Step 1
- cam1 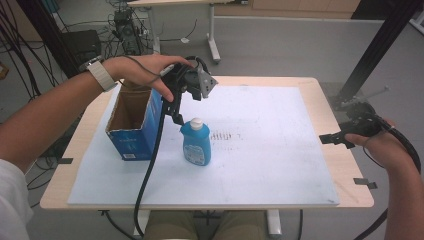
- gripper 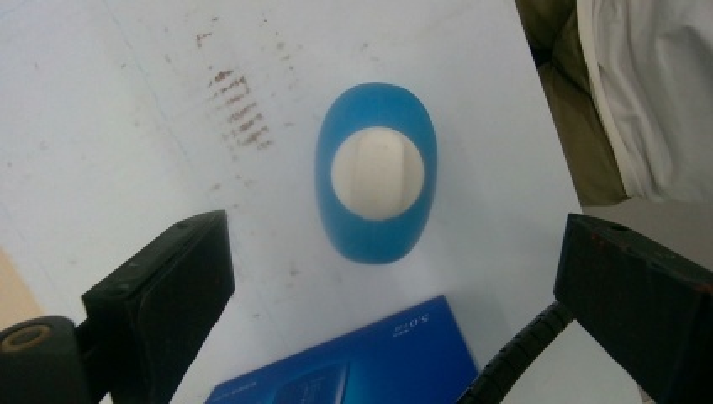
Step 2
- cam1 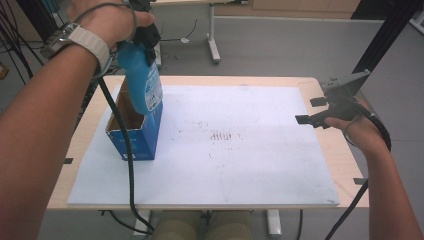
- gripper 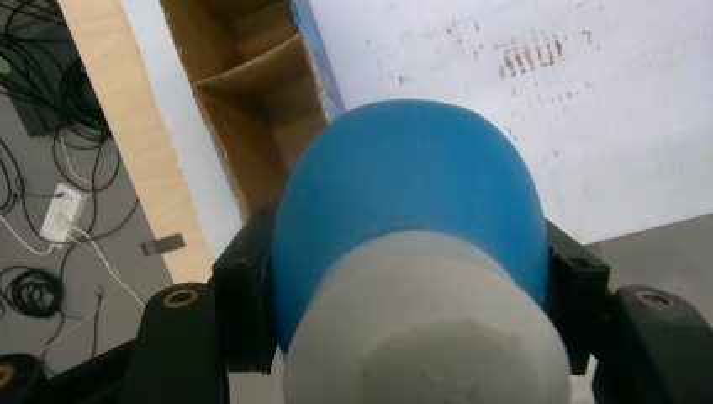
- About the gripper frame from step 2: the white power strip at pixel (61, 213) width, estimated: 10.8 cm
